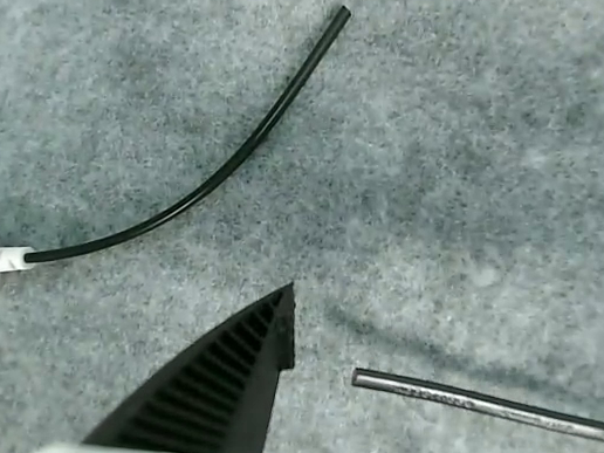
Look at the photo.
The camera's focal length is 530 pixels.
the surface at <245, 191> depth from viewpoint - 15.8 cm.
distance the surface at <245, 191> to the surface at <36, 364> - 8.7 cm.
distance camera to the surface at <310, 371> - 15.4 cm.
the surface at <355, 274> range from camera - 15.1 cm.
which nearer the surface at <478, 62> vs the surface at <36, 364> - The surface at <478, 62>.
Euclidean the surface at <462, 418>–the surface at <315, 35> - 11.6 cm.
